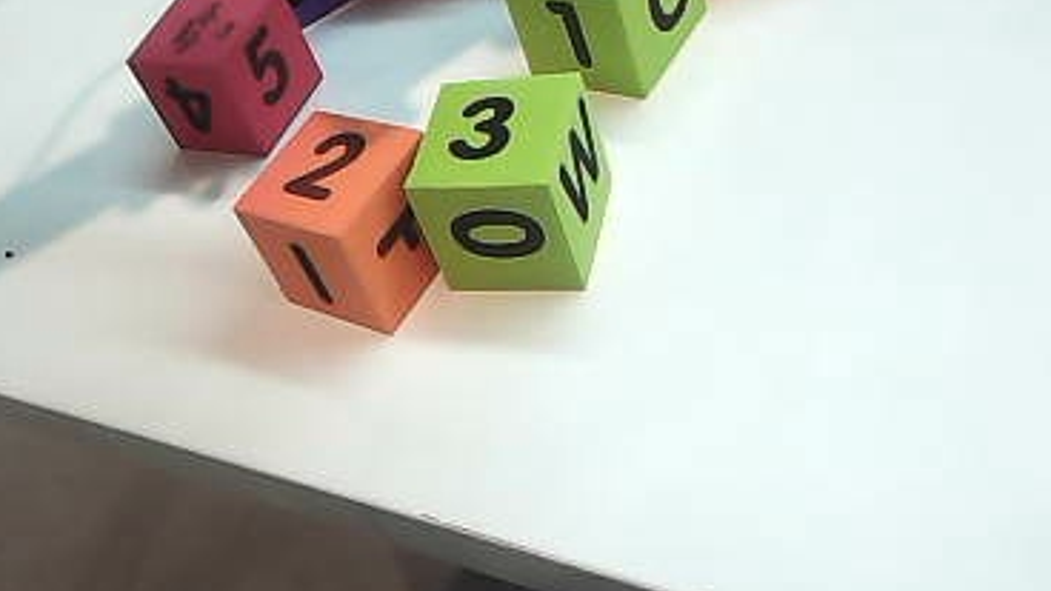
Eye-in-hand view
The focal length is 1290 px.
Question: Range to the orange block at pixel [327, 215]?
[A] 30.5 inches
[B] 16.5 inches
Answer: B

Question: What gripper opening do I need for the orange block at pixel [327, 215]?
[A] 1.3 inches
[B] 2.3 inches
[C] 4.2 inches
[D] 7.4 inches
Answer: B

